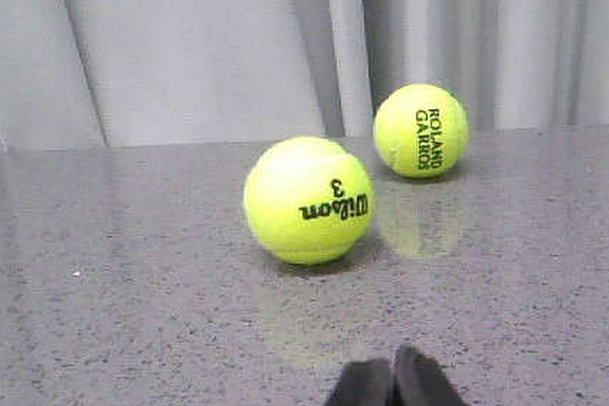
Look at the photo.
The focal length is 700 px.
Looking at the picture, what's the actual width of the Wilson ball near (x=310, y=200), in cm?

6.7 cm

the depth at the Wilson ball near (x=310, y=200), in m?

0.346 m

